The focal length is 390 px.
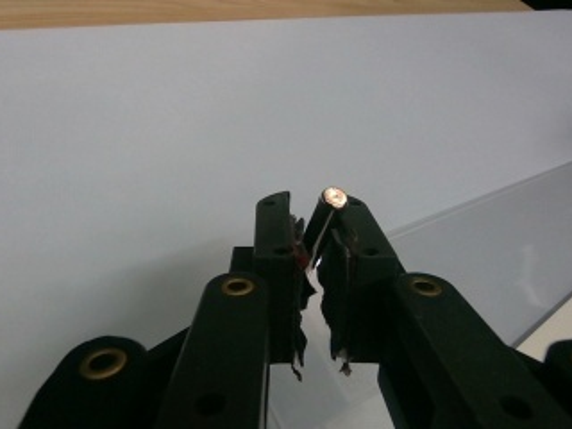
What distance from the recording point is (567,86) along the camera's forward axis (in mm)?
335

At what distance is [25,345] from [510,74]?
14.42 inches

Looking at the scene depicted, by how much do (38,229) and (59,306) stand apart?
3.2 cm

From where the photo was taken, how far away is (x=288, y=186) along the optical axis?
17.9 cm

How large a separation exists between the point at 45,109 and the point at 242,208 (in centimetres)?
10.1

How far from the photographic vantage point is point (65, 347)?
0.376ft

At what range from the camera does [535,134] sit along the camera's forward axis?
0.268 meters

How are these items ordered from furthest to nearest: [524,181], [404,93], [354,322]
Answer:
[404,93]
[524,181]
[354,322]

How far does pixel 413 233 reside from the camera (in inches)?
7.07

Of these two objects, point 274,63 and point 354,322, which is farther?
point 274,63

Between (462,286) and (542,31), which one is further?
(542,31)

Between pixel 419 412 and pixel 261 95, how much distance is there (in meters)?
0.186

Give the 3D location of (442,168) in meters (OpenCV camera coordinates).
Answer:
(0.086, -0.025, 0.216)

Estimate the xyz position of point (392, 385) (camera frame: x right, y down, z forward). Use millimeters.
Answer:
(20, 32, 74)

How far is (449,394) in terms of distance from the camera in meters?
0.052

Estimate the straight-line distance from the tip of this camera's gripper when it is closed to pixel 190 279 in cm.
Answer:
5.3

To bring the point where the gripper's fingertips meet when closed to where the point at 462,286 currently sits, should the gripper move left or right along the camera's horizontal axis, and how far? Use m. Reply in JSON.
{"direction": "right", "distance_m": 0.069}

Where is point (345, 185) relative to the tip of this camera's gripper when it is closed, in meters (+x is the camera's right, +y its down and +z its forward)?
(0.023, -0.016, 0.077)

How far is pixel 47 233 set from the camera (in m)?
0.135

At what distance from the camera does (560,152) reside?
0.261 m

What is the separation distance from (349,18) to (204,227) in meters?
0.236

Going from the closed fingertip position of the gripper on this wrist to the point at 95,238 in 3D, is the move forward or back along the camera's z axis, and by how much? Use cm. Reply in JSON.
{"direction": "forward", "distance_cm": 2.7}

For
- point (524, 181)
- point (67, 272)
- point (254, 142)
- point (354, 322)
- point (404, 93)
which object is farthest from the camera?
point (404, 93)

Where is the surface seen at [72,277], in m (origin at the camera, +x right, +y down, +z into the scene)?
(-0.072, 0.021, 0.128)

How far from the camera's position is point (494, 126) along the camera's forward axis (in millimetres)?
260

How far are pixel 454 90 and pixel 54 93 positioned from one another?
252 millimetres

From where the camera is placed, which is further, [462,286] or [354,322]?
[462,286]
